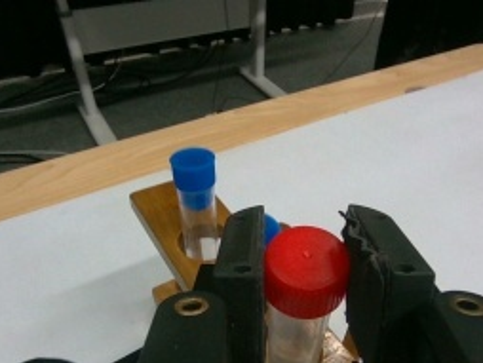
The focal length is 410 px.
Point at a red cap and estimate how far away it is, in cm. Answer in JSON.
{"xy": [307, 261], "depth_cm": 9.1}
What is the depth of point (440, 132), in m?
0.416
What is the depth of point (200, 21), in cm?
163.9
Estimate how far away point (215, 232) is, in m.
0.168
